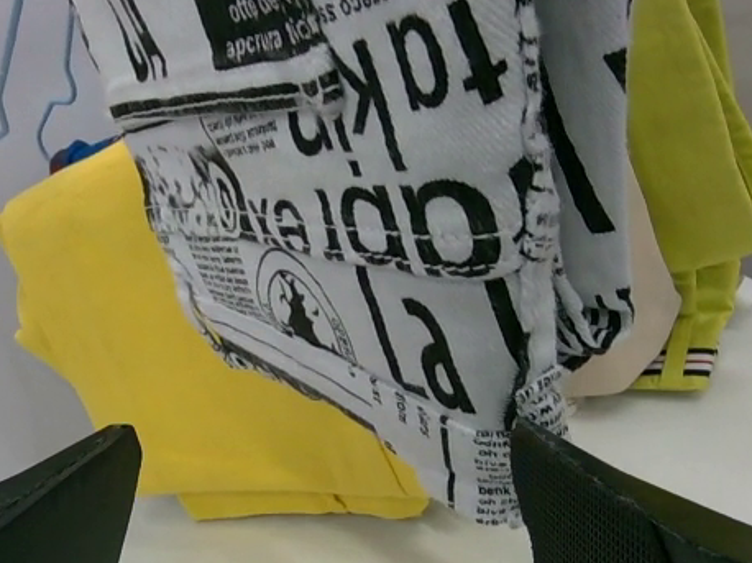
(1) left or right of the gripper, the beige cloth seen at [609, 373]?
Solution: right
(2) find the forward offset of the beige cloth from the fingertips along the gripper's axis
(in m) Just the number.
Solution: 0.180
